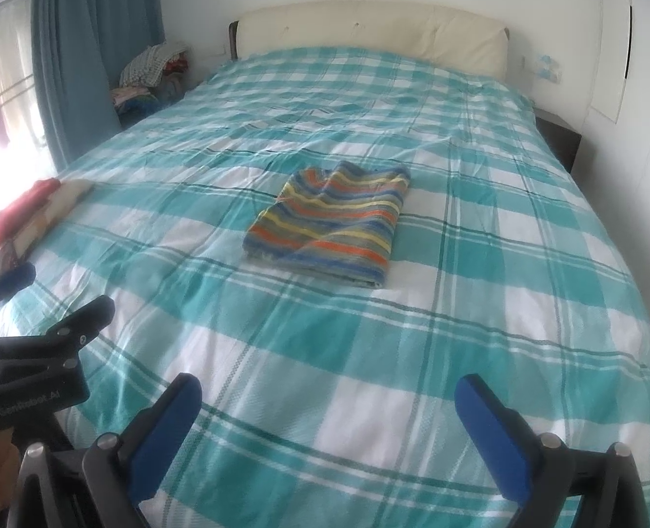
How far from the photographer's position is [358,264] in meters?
0.349

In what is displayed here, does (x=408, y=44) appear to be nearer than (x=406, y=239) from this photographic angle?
No

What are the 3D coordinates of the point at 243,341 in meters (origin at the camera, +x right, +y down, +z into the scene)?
(-0.085, 0.079, 0.294)

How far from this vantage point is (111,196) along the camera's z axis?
58.7cm

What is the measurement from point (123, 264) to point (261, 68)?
1.511 meters

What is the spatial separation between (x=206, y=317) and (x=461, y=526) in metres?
0.337

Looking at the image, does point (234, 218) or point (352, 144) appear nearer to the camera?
point (234, 218)

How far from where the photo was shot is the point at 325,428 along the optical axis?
0.742 feet

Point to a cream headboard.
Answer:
(371, 32)

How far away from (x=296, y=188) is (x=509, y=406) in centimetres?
42.3

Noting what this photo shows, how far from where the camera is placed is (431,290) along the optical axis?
33.2cm

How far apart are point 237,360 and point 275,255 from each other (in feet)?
0.466

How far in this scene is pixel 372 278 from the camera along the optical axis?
1.109 feet

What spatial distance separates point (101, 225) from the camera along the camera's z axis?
0.496 meters

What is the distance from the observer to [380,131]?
0.716 metres

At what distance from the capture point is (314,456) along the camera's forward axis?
20.8cm

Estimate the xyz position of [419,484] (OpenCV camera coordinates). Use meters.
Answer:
(0.078, 0.177, 0.185)

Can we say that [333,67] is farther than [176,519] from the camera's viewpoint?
Yes
